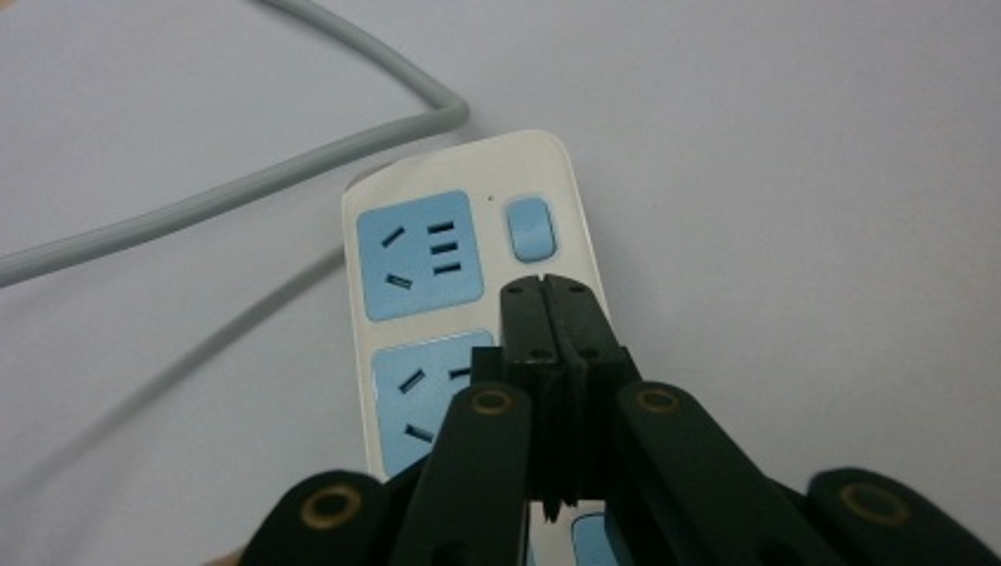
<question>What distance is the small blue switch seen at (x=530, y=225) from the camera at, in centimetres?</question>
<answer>14.5</answer>
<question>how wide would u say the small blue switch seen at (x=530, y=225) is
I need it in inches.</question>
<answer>0.4</answer>
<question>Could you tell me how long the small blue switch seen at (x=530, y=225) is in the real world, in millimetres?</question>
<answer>19</answer>
